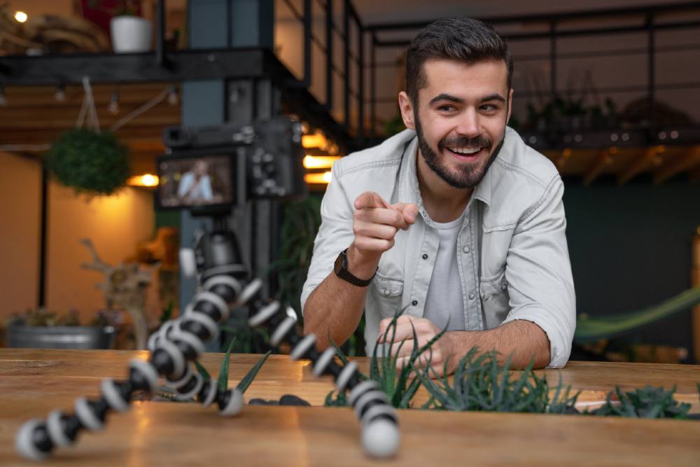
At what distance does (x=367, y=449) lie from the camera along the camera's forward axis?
0.43 m

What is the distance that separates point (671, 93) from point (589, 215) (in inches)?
57.8

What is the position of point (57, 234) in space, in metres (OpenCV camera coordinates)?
(-2.86, 0.01, 6.26)

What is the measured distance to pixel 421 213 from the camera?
4.89 feet

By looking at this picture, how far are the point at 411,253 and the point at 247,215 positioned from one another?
1599mm

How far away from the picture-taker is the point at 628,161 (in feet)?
18.6

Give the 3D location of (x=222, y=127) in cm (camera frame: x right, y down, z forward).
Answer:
(-11, -9, 55)

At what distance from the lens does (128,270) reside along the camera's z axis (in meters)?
3.18

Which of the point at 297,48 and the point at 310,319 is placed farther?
the point at 297,48

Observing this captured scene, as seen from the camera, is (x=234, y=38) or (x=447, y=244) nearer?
(x=447, y=244)

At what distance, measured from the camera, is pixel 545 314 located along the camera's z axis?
3.91 feet

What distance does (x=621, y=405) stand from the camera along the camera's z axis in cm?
69

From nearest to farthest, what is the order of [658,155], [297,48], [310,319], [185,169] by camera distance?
[185,169] < [310,319] < [658,155] < [297,48]

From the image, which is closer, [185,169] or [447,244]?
[185,169]

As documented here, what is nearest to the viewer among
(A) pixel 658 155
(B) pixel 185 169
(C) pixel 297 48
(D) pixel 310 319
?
(B) pixel 185 169

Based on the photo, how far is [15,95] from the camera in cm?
367

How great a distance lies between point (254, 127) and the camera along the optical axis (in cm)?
54

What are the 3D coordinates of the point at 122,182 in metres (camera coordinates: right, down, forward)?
(-0.99, -0.22, 2.78)

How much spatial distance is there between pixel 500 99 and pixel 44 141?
4919 mm

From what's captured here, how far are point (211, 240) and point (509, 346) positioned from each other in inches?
27.9

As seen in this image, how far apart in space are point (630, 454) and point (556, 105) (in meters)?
5.11

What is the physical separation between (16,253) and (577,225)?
5.60 m

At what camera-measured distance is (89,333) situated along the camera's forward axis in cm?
283
